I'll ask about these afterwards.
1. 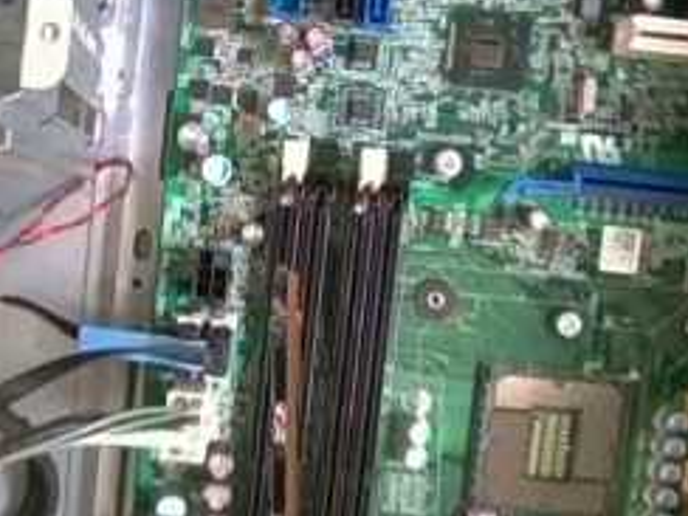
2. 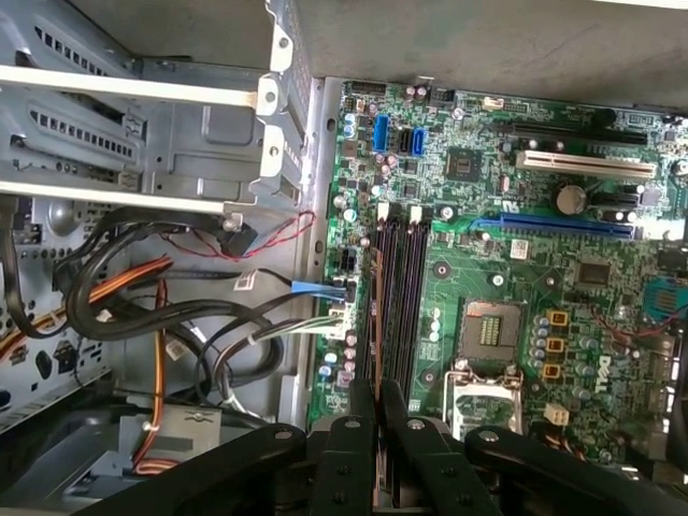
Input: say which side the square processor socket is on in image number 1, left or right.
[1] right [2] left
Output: [1] right
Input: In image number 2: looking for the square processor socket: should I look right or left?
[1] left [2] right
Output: [2] right
